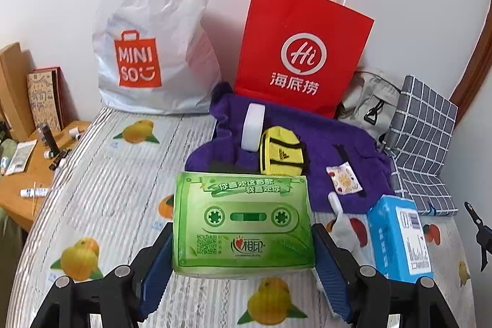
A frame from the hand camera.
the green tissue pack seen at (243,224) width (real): 6.8 centimeters.
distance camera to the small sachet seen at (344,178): 38.3 centimeters.
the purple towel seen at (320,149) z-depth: 42.8 centimeters.
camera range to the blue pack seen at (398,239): 25.7 centimeters.
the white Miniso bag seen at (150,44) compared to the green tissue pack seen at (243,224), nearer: The green tissue pack.
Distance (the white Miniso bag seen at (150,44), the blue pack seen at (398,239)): 46.1 centimeters.
